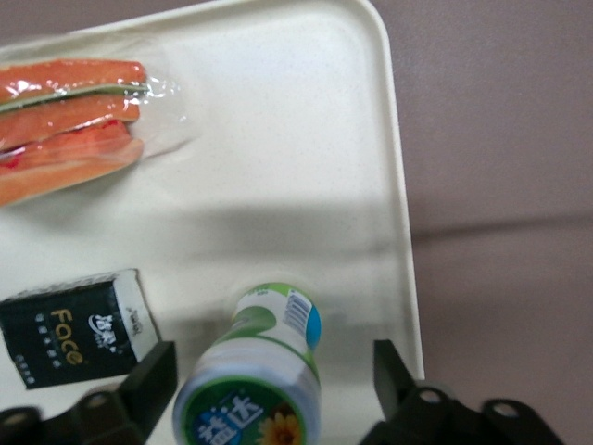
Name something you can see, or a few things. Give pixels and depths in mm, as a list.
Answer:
- wrapped sandwich [65,112]: 146 mm
- black box [75,338]: 185 mm
- green gum [264,379]: 120 mm
- cream tray [305,139]: 184 mm

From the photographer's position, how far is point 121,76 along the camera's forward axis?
16.9 centimetres

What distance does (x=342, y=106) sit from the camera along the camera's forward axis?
0.18 metres

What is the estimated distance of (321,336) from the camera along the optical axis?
20.2 centimetres

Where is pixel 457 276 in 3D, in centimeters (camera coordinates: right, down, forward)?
(8.6, 2.9, 19.4)

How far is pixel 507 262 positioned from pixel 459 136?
2.87 inches

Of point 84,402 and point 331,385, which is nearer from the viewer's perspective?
point 84,402

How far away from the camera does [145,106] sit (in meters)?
0.19

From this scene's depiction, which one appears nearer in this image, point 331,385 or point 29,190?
point 29,190

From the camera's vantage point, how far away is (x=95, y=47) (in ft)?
0.59

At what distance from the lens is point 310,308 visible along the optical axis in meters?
0.19

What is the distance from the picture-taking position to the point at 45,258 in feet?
0.68

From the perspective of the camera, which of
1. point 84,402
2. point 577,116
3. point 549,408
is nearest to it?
point 84,402

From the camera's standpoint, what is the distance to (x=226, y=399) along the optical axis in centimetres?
12.1

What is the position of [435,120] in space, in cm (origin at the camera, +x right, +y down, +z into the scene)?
(6.8, -5.2, 18.0)

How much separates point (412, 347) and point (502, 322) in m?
0.05

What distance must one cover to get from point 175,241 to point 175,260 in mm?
11

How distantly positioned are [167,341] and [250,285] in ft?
0.23
